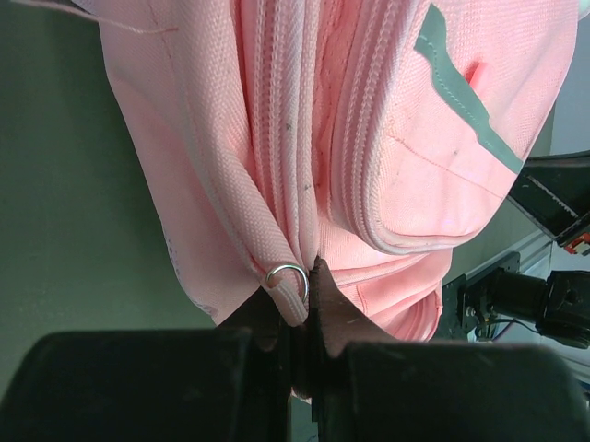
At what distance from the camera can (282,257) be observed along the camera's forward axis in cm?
10.4

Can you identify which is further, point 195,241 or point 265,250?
point 195,241

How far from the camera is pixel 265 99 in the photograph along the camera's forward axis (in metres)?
0.096

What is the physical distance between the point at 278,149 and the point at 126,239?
4.87 inches

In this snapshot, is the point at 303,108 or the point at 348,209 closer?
the point at 303,108

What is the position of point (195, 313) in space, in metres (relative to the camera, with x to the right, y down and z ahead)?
(-0.063, 0.060, 0.222)

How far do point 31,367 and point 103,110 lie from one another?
16.7 cm

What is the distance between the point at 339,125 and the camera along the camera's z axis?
0.117m

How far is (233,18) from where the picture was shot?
0.290ft

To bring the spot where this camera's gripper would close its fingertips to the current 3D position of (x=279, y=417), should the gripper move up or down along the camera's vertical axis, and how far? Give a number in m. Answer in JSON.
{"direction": "down", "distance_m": 0.018}

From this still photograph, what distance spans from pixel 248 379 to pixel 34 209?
0.543ft

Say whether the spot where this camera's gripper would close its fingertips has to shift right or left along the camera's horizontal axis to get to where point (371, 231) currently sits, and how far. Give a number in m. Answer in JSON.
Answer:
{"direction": "right", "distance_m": 0.028}

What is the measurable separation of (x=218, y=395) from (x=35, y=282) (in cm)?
17.7

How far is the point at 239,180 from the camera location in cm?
9.8

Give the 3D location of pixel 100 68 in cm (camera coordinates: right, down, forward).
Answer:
(-9.2, -6.9, 16.7)

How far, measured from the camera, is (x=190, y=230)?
141 mm

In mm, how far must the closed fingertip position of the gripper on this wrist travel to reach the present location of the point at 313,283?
38

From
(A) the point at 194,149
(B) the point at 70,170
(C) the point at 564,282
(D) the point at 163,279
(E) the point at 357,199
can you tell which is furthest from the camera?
(C) the point at 564,282

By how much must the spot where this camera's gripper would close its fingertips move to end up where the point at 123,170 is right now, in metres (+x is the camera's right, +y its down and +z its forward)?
(-0.089, -0.042, 0.031)

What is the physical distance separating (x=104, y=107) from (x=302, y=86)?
0.120m

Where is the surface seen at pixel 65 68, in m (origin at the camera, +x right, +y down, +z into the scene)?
(-0.103, -0.066, 0.159)

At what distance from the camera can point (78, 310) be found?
178 mm

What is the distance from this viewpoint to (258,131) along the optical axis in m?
0.099

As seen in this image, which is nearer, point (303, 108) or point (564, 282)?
point (303, 108)

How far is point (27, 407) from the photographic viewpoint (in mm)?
30

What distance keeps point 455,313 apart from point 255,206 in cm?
45.0

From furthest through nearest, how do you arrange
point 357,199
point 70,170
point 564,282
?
point 564,282, point 70,170, point 357,199
